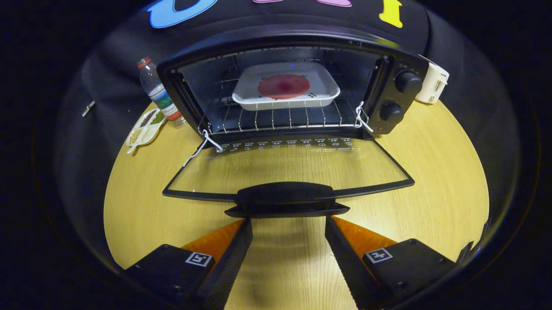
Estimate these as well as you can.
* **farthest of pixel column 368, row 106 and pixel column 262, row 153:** pixel column 262, row 153
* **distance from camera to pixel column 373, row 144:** 247 mm
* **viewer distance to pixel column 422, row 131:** 251 mm
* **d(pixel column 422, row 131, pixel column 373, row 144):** 174 mm
